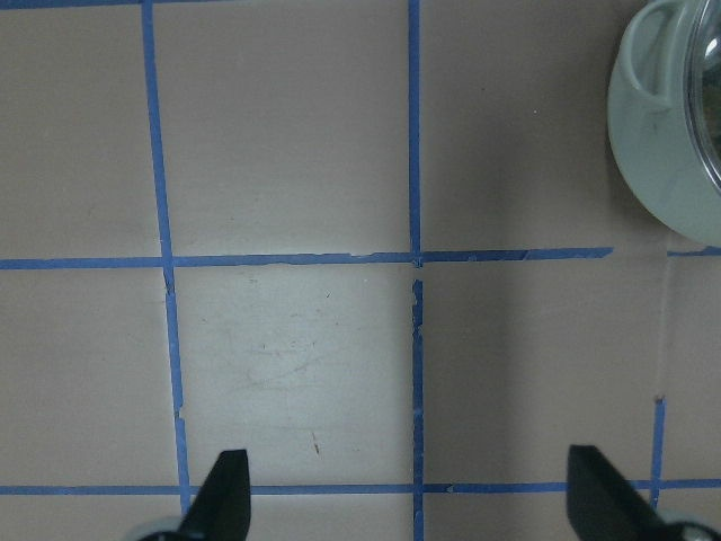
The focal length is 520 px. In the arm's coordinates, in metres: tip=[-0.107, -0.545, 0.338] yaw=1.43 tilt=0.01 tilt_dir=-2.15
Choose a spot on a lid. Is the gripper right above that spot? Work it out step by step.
Lid: at (704, 73)
Going straight down, the gripper lands at: (383, 293)
Offset right in the picture ~ 0.224 m
Offset up in the picture ~ 0.168 m
Picture right, in the arm's axes = (cos(yaw), sin(yaw)) = (cos(1.43), sin(1.43)) = (0.140, 0.990)
Picture up, in the arm's axes = (-sin(yaw), cos(yaw)) = (-0.990, 0.140)
Move = offset right * picture right + offset up * picture up = 0.224 * (0.140, 0.990) + 0.168 * (-0.990, 0.140) = (-0.135, 0.245) m
New position = tip + move = (-0.107, -0.545) + (-0.135, 0.245) = (-0.242, -0.300) m
Length of the move = sqrt((-0.135)**2 + 0.245**2) = 0.280 m
Lined up (within 0.02 m)? 0.280 >= 0.02, so no
